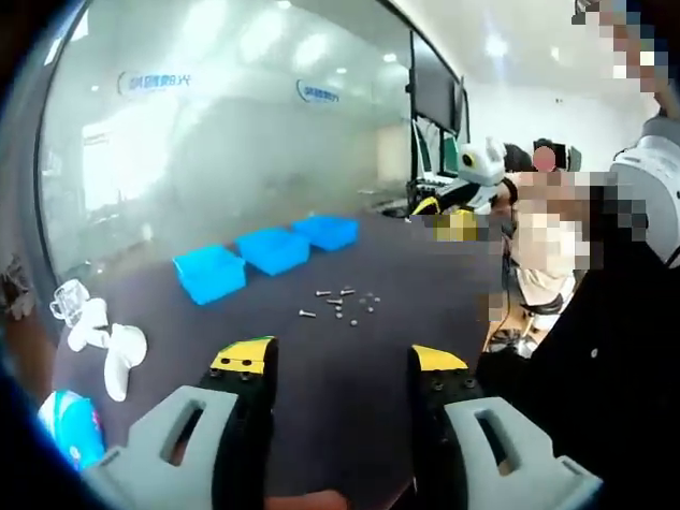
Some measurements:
### The point at [218, 235] is how far from the camera? Use m. Format: JSON
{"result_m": 0.645}

### depth check: the point at [237, 204] beyond the point at [386, 141]? Format: JSON
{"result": false}

### Which has the larger depth value, the point at [192, 292] or the point at [266, 166]? Format: JSON
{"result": "point at [266, 166]"}

### When you look at this picture and think about how far things are from the camera, which would you say is nearer, the point at [469, 133] or the point at [248, 383]? Format: JSON
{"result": "point at [248, 383]"}

### What's the distance between the point at [248, 383] and the point at [469, 133]? Use m. Format: JSON
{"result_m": 3.819}

